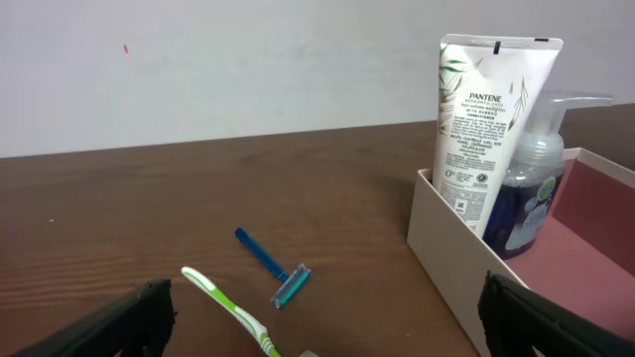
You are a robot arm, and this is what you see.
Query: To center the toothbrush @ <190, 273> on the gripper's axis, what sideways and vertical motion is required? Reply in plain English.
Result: To line the gripper up with the toothbrush @ <190, 273> in its own frame, it should move 12.5 centimetres to the left and 14.5 centimetres down.
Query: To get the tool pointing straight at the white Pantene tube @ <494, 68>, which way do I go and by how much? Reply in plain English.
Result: Correction is 12.3 centimetres to the right and 4.3 centimetres up.
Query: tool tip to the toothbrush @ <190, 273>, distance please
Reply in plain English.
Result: The fingertips are 25.4 centimetres from the toothbrush @ <190, 273>.
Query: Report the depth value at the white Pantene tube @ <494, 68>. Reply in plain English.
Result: The white Pantene tube @ <494, 68> sits about 22.5 centimetres away.
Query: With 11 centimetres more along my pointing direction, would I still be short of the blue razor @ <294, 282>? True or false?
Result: true
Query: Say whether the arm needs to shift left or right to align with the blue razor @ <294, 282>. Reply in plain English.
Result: Easy: left.
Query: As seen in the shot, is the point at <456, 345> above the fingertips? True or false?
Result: False.
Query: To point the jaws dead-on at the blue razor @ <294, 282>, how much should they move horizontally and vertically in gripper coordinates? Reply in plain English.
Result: To line the gripper up with the blue razor @ <294, 282> in its own frame, it should move 2.5 centimetres to the left and 14.7 centimetres down.
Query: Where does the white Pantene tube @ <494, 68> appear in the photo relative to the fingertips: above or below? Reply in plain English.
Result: In the photo, the white Pantene tube @ <494, 68> is above the fingertips.
